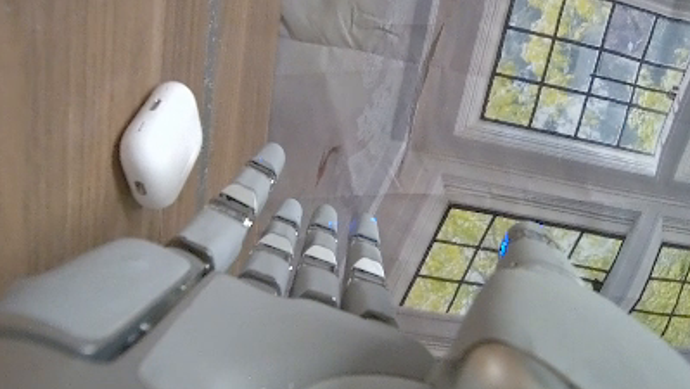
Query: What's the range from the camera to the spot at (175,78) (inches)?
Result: 8.8 inches
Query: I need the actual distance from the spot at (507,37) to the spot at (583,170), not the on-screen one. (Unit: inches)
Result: 8.2 inches
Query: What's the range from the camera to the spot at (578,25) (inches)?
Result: 20.4 inches
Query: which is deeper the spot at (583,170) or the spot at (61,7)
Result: the spot at (583,170)
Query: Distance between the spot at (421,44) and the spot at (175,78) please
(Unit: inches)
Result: 14.8 inches
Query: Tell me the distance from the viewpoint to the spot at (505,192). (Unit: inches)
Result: 22.0 inches
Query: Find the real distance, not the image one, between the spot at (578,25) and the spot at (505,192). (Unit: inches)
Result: 8.7 inches
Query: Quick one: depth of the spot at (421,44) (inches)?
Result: 20.5 inches
